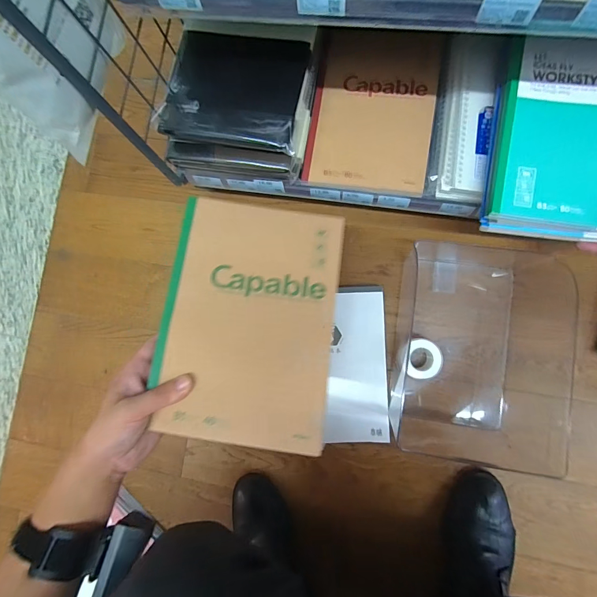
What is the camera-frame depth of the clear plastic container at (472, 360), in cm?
53.5
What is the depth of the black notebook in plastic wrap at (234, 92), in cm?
45.3
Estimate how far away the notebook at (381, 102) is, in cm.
49.3
